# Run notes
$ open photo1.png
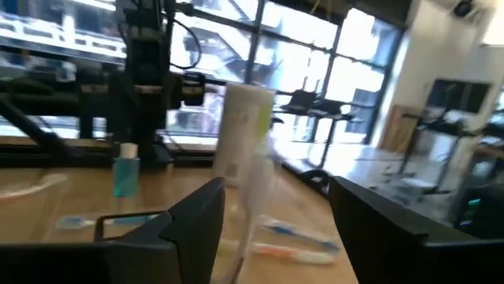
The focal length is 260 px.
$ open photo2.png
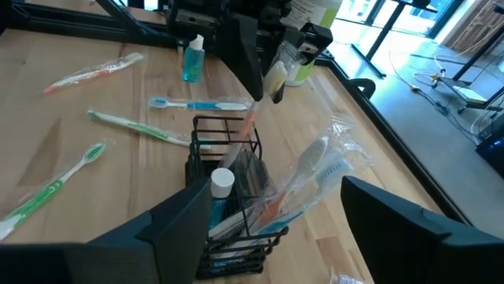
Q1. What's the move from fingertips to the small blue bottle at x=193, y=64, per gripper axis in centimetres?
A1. 13.2 to the left, then 2.3 up, then 40.7 forward

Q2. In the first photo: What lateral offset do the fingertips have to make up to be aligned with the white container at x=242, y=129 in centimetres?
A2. 4.2 to the left

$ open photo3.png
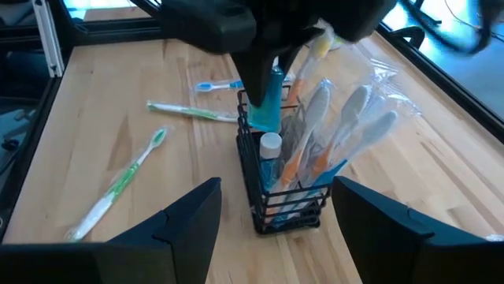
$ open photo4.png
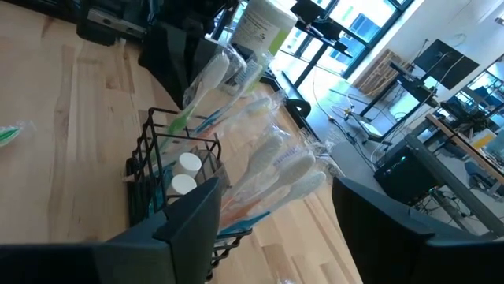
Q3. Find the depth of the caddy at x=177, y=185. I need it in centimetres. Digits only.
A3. 21.4

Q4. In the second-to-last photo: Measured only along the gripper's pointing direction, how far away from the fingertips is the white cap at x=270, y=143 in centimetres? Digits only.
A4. 15.0

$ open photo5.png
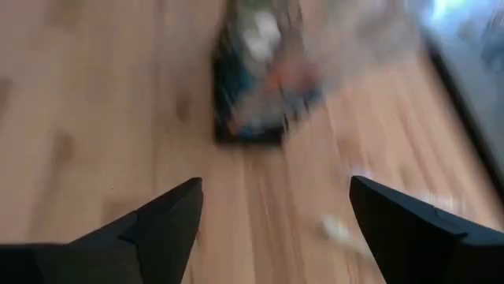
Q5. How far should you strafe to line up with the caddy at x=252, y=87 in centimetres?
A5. 1.5 to the left

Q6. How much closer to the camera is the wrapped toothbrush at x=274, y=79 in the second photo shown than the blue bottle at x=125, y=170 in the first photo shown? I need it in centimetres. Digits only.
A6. 17.8

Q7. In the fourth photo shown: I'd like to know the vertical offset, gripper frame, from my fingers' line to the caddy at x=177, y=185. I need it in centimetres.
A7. 5.4 down

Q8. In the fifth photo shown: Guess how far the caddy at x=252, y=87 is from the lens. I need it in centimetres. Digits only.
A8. 21.7

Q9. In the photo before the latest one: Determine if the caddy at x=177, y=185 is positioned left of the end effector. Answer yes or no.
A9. yes

